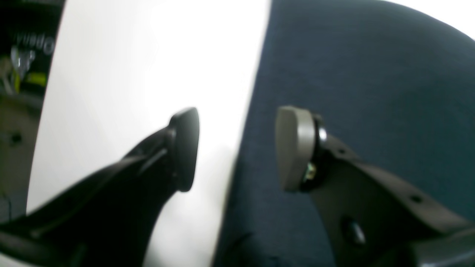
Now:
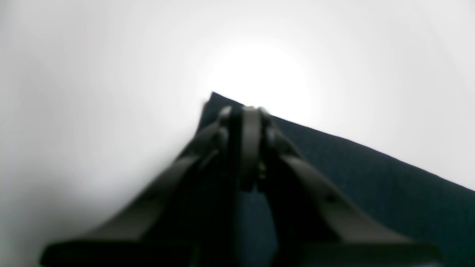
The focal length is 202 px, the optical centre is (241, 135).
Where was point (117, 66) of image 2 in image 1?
out of view
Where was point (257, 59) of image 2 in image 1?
out of view
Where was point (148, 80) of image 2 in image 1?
out of view
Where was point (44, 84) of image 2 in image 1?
out of view
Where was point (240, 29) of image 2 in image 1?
out of view
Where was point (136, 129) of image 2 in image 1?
[238, 18]
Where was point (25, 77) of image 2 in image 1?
out of view
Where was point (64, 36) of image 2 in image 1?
out of view
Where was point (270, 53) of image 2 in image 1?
out of view
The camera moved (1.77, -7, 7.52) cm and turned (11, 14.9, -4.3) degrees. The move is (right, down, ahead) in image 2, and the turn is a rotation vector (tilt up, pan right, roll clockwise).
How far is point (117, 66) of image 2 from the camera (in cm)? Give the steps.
In image 1: out of view, so can't triangulate
Estimated depth ≈ 12.5 cm
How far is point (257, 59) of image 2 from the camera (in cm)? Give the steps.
In image 1: out of view, so can't triangulate
Estimated depth ≈ 14.1 cm
